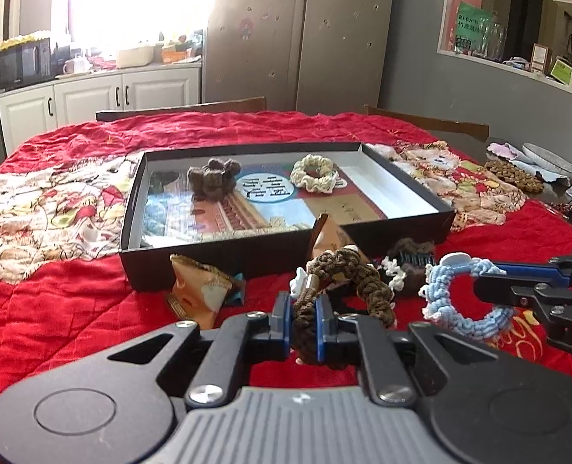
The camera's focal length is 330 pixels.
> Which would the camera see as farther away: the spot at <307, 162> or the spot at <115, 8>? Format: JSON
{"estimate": "spot at <115, 8>"}
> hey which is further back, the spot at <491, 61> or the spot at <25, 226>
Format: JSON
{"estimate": "spot at <491, 61>"}
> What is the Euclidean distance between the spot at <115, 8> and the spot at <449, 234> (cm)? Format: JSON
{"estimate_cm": 236.2}
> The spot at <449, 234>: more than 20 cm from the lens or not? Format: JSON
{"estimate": true}
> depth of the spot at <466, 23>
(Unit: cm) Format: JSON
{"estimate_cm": 97.7}
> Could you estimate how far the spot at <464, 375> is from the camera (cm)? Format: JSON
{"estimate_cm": 6.0}
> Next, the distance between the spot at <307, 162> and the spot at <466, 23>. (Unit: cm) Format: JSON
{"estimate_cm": 119.3}
